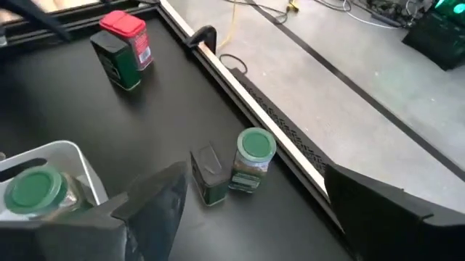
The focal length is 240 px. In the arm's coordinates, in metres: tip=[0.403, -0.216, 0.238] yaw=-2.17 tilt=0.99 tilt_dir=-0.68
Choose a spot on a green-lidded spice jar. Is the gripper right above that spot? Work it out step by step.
Green-lidded spice jar: pixel (256, 151)
Where the gripper would land: (221, 252)
Gap right in the image: about 0.027 m
Gap up in the image: about 0.085 m
Image right, in the arm's axes = (cos(yaw), sin(yaw)) = (cos(-2.17), sin(-2.17)) = (-0.564, -0.826)
Image up, in the arm's axes = (-sin(yaw), cos(yaw)) = (0.826, -0.564)
Move = gap right * image right + gap up * image up = 0.027 * (-0.564, -0.826) + 0.085 * (0.826, -0.564) = (0.055, -0.070) m
Goal = tip + move = (0.403, -0.216) + (0.055, -0.070) = (0.458, -0.286) m
Length of the move = sqrt(0.055^2 + (-0.070)^2) = 0.089 m
Lined up (within 0.02 m)? 0.089 >= 0.02, so no
